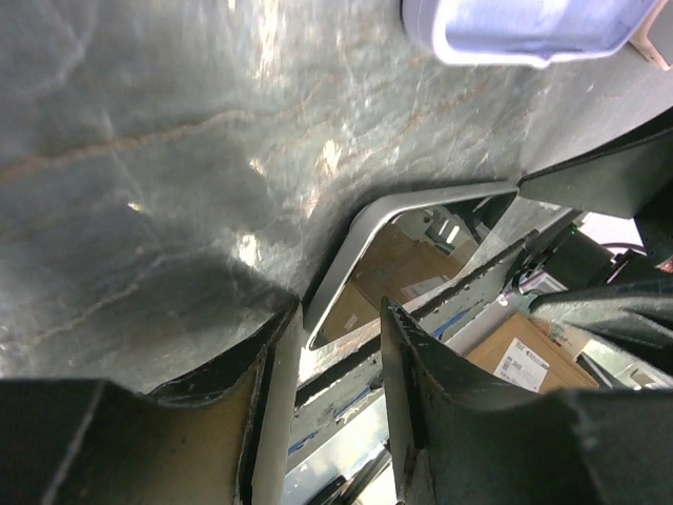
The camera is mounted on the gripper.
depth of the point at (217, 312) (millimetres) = 119
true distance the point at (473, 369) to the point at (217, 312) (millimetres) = 72
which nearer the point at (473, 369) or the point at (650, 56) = point at (473, 369)
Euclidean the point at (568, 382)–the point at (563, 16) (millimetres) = 753
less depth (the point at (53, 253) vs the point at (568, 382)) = point at (53, 253)
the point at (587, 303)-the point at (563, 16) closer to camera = point at (563, 16)
